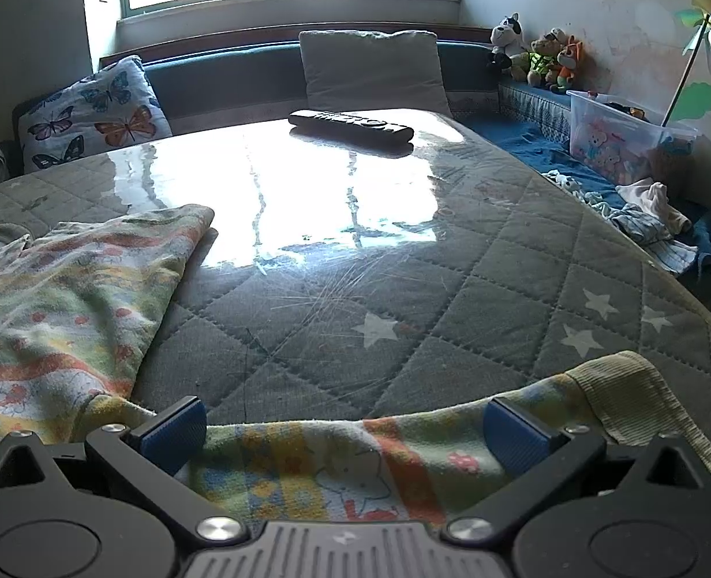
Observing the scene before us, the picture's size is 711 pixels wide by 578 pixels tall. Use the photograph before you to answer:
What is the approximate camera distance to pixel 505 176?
0.366m

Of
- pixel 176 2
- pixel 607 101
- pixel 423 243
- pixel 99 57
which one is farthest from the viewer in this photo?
pixel 176 2

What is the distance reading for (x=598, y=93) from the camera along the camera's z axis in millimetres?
1301

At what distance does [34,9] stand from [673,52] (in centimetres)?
260.0

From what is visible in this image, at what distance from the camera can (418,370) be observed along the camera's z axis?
0.181 m

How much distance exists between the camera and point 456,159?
40.2cm

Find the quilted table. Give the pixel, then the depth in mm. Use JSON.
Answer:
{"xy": [403, 305], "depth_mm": 218}

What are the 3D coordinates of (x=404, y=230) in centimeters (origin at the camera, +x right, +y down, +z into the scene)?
(3.2, -3.9, 28.3)

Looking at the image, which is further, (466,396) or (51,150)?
(51,150)

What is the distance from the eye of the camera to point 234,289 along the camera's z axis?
0.232 meters

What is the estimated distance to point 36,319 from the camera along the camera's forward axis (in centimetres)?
19.9

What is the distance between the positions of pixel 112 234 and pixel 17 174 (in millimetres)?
1678

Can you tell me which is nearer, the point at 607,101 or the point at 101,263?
the point at 101,263

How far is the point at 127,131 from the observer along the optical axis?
1383 mm

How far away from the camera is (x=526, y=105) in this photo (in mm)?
1634

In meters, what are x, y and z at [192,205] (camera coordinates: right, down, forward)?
(-0.120, -0.062, 0.299)

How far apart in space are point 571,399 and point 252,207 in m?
0.259

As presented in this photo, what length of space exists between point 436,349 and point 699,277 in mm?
977

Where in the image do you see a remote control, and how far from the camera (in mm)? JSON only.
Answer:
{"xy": [351, 124], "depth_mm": 457}
